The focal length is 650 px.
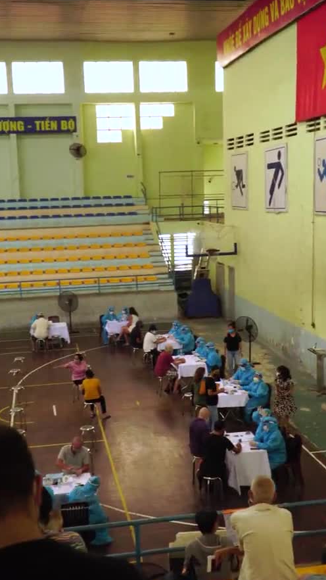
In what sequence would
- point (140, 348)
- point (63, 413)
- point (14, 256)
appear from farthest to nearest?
1. point (14, 256)
2. point (140, 348)
3. point (63, 413)

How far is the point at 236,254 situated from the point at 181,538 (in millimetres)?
16400

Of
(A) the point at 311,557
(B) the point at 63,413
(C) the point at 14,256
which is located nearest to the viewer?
(A) the point at 311,557

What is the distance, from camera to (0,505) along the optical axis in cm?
160

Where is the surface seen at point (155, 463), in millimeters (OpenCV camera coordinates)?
(-133, 3049, 11325)

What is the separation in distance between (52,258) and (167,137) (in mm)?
9519

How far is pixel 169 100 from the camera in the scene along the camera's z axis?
31643 millimetres

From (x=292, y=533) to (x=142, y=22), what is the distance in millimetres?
25212

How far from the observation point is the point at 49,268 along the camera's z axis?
86.6 feet

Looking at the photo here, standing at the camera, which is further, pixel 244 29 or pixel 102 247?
pixel 102 247

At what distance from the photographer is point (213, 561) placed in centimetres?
600

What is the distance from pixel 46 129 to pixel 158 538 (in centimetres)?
2541

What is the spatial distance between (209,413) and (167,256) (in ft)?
55.5

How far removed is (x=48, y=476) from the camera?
928 cm

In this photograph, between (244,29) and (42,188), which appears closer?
(244,29)

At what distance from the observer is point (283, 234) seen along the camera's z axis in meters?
18.6

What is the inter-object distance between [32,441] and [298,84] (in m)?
11.2

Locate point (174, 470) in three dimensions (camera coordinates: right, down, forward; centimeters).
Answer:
(20, 309, 1100)

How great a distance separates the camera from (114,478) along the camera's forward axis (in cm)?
1077

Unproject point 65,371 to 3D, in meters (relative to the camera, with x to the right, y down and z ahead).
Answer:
(-2.68, 2.23, 17.70)

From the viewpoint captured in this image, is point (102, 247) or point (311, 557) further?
point (102, 247)

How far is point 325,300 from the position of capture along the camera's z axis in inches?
624

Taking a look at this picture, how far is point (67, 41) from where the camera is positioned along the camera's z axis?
1193 inches
